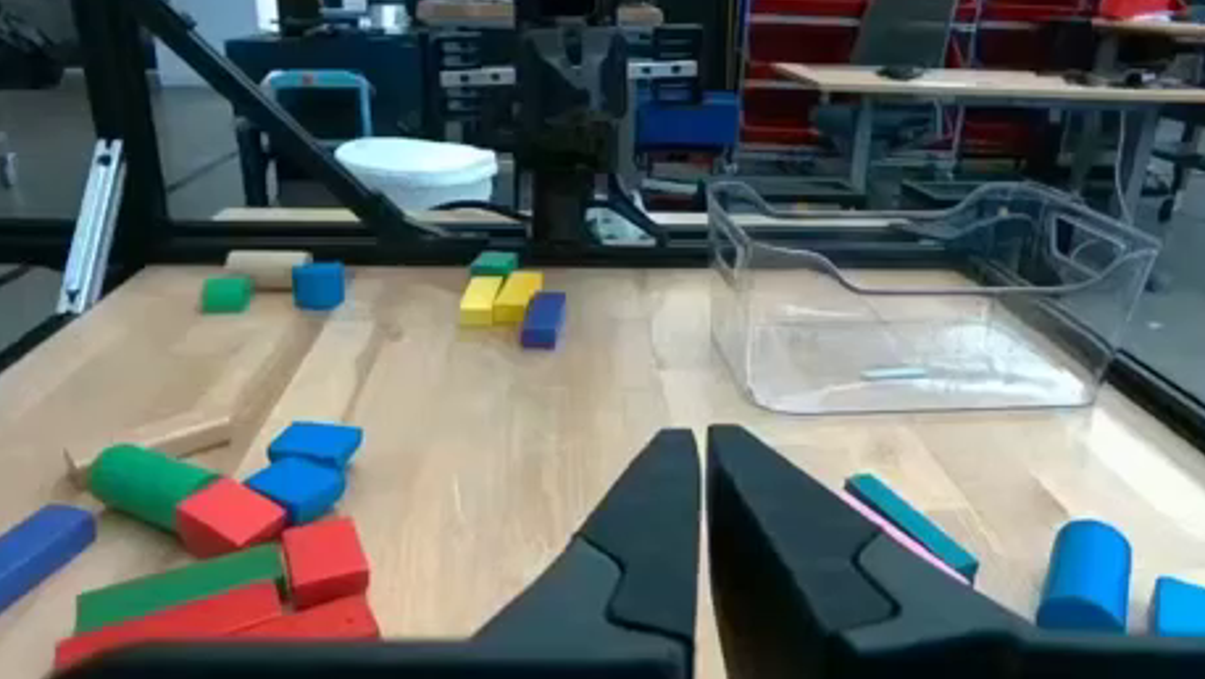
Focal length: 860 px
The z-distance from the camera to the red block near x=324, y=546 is 356 mm.
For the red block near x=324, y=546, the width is 29 mm.
